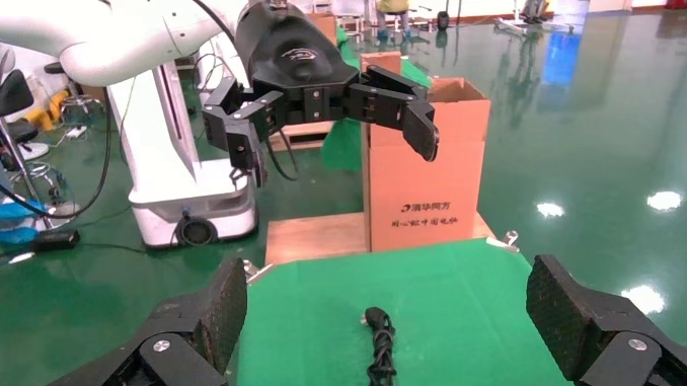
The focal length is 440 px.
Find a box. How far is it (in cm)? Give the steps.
Pixel: (420, 191)
Edges: (362, 166), (481, 162)
Span in pixels = sqrt((481 - 362)^2 + (166 - 162)^2) = 119 px
Physical span: about 40.4 cm
Distance from the camera = focal length * physical span / span in pixels = 440 * 40.4 / 119 = 149.4 cm
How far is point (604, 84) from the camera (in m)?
3.87
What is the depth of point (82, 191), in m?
2.83
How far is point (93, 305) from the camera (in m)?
1.92
